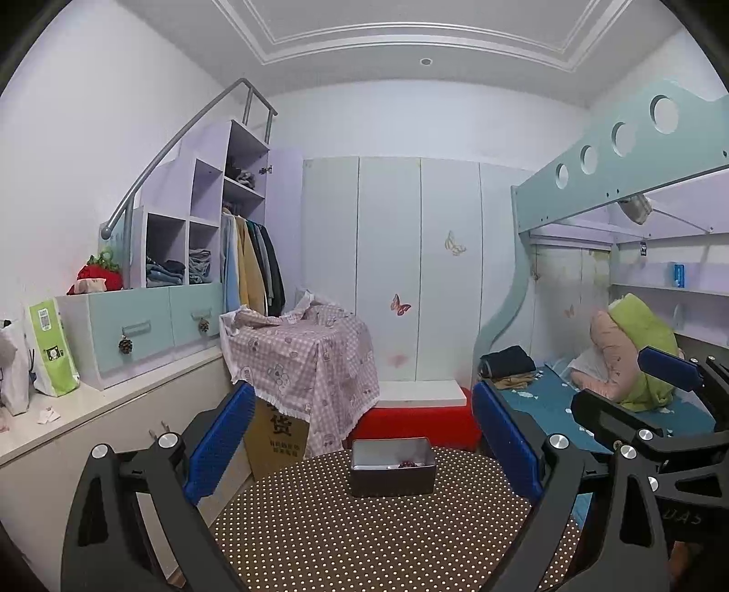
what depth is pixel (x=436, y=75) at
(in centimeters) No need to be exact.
158
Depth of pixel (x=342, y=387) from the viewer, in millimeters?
1239
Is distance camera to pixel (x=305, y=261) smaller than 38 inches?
no
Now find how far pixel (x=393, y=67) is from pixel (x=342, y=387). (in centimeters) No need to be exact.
228
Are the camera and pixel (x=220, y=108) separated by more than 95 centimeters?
yes
